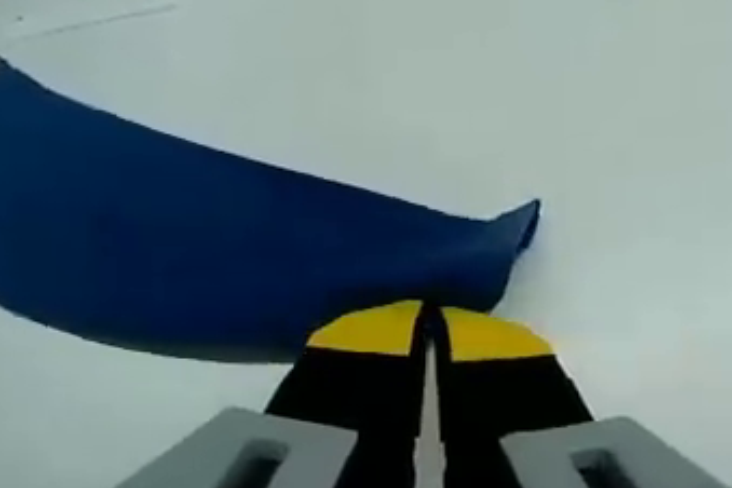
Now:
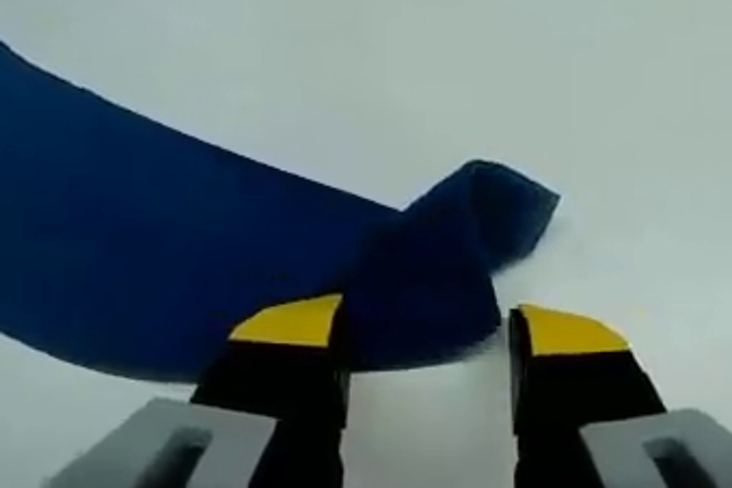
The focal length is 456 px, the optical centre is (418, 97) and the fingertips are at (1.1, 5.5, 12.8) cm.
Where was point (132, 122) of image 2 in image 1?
[161, 140]
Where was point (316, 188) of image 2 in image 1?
[351, 192]
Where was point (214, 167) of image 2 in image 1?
[247, 177]
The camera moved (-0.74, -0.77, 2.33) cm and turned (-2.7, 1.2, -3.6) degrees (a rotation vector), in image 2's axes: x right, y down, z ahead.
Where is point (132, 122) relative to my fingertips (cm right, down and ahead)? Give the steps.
Same point in image 1: (161, 140)
Lens distortion: noticeable, but triangulation still works here
Without the rotation = (161, 140) rotated by (2.7, -1.2, 3.6) degrees = (147, 102)
Shift in y = 102 − 122 = -20 px
Pixels from centre = 102 − 97 = 5 px
Depth = (focal length × move down − pixels from centre × move ahead) / shift = (456 × (-0.77) − 5 × 2.33) / (-20) = (-351.12 − 11.65) / (-20) = -362.77 / (-20) = 18.1 cm
Right of the camera ≈ -13.2 cm
Down from the camera ≈ 1.1 cm
Offset = (right, down, depth) − fingertips = (-13.2, 1.1, 18.1) − (1.1, 5.5, 12.8) = (-14.3, -4.4, 5.3) cm
Between the fingers? no
